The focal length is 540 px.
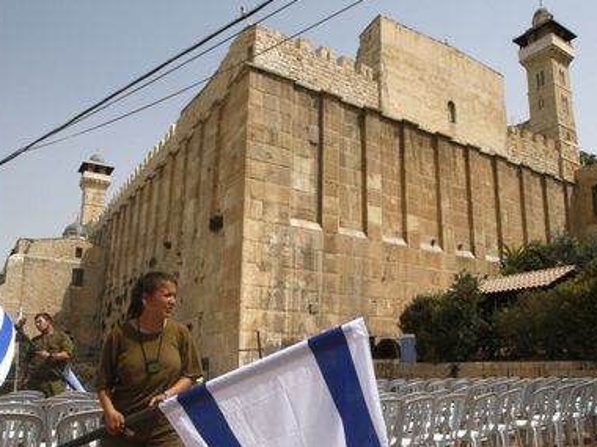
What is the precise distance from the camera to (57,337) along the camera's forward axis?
6.61 metres

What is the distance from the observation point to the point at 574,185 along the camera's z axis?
2600 centimetres

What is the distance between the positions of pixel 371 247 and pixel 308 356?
15399 mm

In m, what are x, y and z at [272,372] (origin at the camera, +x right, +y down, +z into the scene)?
(-0.12, 0.71, 2.50)

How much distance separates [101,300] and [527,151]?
86.2 feet

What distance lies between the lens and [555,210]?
2445cm

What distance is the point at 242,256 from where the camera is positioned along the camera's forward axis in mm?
15190

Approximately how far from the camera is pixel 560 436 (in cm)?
633

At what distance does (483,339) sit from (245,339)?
6777mm

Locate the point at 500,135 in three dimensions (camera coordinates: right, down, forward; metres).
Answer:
(8.92, -3.83, 23.37)

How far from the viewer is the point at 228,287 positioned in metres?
15.6

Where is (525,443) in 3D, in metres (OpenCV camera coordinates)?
(2.89, 2.80, 6.39)

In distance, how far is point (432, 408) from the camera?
5.16 meters

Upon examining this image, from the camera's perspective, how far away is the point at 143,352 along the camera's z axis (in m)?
2.99

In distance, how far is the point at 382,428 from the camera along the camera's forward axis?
2291mm

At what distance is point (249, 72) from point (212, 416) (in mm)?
15372

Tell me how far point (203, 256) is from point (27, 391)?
1159 cm

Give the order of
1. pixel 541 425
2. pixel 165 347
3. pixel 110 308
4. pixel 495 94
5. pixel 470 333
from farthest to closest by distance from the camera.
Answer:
pixel 110 308
pixel 495 94
pixel 470 333
pixel 541 425
pixel 165 347

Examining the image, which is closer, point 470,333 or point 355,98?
point 470,333

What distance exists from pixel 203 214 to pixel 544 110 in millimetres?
22856

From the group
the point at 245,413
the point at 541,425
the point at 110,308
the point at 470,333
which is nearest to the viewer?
the point at 245,413

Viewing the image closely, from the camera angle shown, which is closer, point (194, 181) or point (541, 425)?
point (541, 425)

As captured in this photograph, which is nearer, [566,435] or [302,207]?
[566,435]
